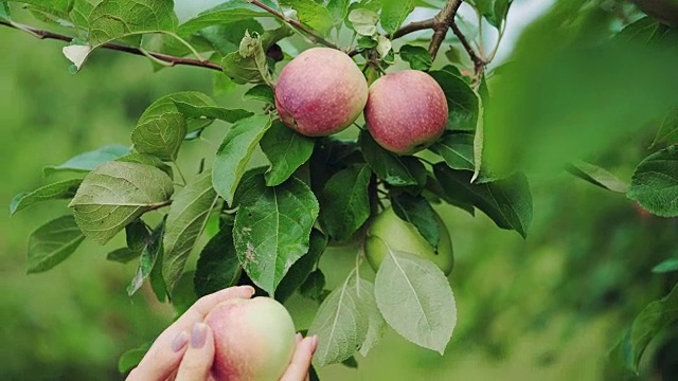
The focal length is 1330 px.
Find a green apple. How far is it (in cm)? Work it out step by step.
Pixel: (406, 241)
Edges: (368, 233), (452, 251)
Apparent size = sqrt((452 - 368)**2 + (251 - 233)**2) = 86 px
True size ~ 6.6 cm
Depth = focal length * true size / apparent size = 1330 * 6.6 / 86 = 102.1 cm
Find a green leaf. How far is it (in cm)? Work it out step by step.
Pixel: (273, 229)
Edges: (259, 286), (290, 178)
Apparent size = sqrt((290 - 259)**2 + (286 - 178)**2) = 112 px
True size ~ 7.8 cm
Depth = focal length * true size / apparent size = 1330 * 7.8 / 112 = 92.6 cm
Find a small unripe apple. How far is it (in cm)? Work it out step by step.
Pixel: (320, 92)
Edges: (279, 113), (360, 71)
Apparent size = sqrt((360 - 279)**2 + (113 - 71)**2) = 91 px
True size ~ 6.4 cm
Depth = focal length * true size / apparent size = 1330 * 6.4 / 91 = 93.5 cm
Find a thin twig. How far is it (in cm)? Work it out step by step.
Pixel: (469, 50)
Edges: (452, 22), (482, 70)
Apparent size = sqrt((482 - 452)**2 + (70 - 22)**2) = 57 px
True size ~ 4.4 cm
Depth = focal length * true size / apparent size = 1330 * 4.4 / 57 = 102.7 cm
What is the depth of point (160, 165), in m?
1.012
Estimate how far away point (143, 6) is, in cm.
98.3
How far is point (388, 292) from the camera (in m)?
0.969
